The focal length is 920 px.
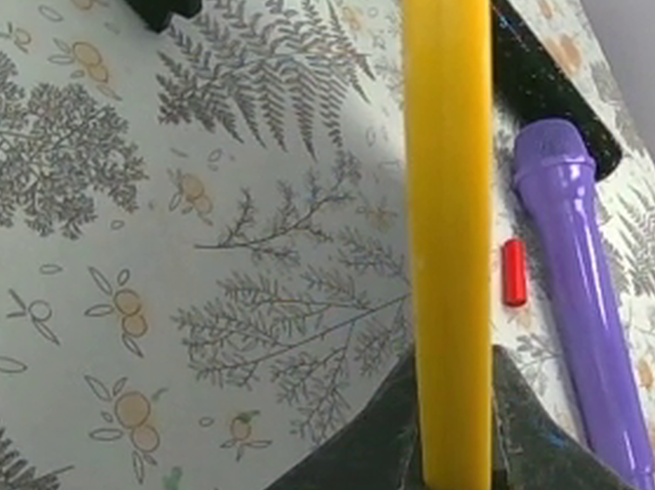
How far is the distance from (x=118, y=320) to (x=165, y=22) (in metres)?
0.13

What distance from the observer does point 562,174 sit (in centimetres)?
52.3

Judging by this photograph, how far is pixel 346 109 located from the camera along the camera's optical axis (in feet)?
1.49

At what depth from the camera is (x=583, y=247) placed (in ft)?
1.69

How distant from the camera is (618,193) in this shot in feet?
2.21

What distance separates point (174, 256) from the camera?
13.38 inches

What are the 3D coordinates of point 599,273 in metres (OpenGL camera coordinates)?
(0.156, -0.016, -0.513)

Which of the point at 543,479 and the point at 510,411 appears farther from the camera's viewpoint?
the point at 510,411

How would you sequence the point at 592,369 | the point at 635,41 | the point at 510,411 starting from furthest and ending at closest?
the point at 635,41, the point at 592,369, the point at 510,411

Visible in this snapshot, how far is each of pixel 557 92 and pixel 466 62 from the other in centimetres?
52.5

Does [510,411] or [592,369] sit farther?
[592,369]

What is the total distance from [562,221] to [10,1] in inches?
12.33

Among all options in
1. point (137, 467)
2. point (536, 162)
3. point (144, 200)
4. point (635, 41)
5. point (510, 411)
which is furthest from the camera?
point (635, 41)

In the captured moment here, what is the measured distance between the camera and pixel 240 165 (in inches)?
15.14

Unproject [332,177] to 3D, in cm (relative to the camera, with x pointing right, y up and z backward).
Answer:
(0.3, 3.1, -42.6)

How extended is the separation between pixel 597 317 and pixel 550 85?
15.5 centimetres

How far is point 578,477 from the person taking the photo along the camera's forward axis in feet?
0.29

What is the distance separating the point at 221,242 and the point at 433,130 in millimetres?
295

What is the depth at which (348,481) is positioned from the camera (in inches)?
3.56

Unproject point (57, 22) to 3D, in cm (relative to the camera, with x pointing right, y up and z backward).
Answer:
(-9.5, 8.0, -34.6)

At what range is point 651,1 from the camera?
2.590ft

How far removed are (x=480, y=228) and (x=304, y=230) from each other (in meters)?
0.33

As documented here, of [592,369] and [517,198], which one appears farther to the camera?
[517,198]
